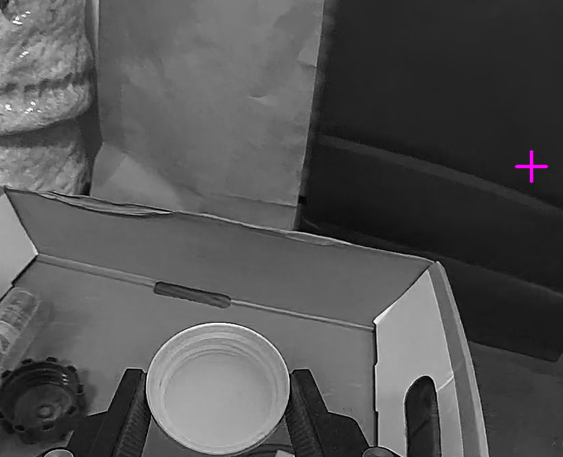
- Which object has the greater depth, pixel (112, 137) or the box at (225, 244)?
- Pixel (112, 137) lies farther out.
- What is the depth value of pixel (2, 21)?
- I'd say 25.0 centimetres.
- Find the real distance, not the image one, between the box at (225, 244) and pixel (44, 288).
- They're about 14.5 centimetres apart.
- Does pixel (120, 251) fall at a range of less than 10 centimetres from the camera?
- no
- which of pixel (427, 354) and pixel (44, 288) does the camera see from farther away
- pixel (44, 288)
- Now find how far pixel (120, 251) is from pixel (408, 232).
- Estimated: 20.7 centimetres.
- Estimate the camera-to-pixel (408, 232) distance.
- Estimated at 28.4 centimetres.
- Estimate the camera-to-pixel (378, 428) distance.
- It's roughly 22.4 centimetres from the lens.
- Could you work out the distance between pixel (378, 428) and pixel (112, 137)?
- The distance is about 33.1 centimetres.
